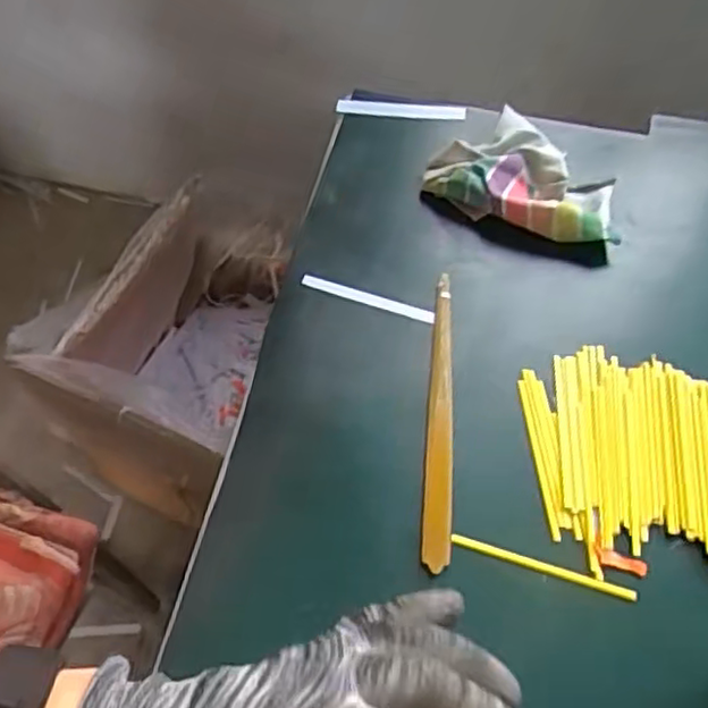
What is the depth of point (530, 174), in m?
0.585
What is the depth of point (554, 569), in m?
0.450
